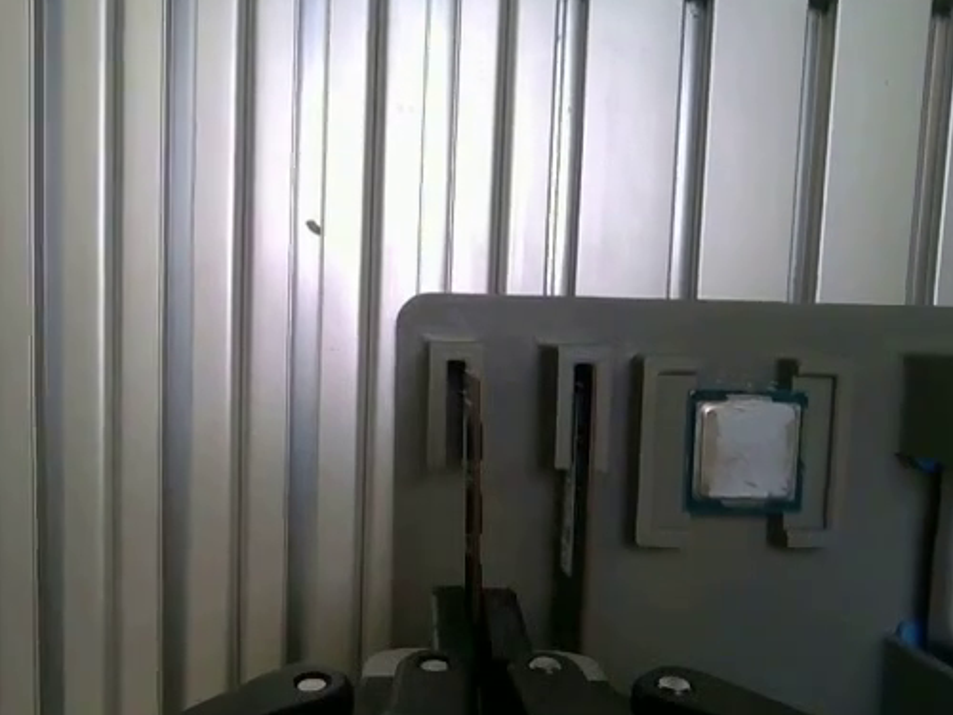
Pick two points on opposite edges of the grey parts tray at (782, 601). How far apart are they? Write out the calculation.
Real size ≈ 17.0 cm
Edges: (394, 506), (928, 520)
Size in the image = √((928 - 394)² + (520 - 506)²) = 534 px
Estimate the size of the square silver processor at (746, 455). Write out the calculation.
Real size ≈ 3.3 cm
Edges: (745, 504), (749, 395)
Size in the image = √((749 - 745)² + (504 - 395)²) = 109 px
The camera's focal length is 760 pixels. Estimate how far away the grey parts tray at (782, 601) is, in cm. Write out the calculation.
Distance = focal length · real size / size in the image = 760 · 17.0 / 534 = 24.2 cm
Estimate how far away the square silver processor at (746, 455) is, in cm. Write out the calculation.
Distance = focal length · real size / size in the image = 760 · 3.3 / 109 = 23.0 cm
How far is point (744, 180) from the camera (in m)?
0.236
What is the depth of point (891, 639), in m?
0.239
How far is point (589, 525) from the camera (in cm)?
23.1
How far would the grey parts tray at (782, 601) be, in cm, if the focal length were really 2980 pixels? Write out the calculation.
Distance = focal length · real size / size in the image = 2980 · 17.0 / 534 = 94.9 cm
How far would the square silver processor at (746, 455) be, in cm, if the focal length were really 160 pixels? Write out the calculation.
Distance = focal length · real size / size in the image = 160 · 3.3 / 109 = 4.8 cm
